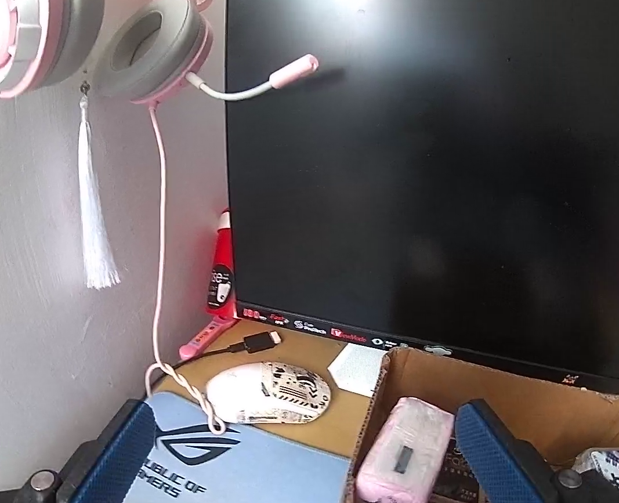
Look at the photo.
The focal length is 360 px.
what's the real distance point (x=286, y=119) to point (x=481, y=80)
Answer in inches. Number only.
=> 4.8
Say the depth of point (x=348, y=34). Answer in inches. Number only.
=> 7.2
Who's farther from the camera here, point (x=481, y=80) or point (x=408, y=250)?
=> point (x=408, y=250)
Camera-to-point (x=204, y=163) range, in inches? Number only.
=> 15.8
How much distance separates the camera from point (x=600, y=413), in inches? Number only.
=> 8.1
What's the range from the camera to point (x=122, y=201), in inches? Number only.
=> 11.6
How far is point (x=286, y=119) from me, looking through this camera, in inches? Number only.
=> 8.6
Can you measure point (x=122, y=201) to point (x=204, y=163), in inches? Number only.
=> 5.1
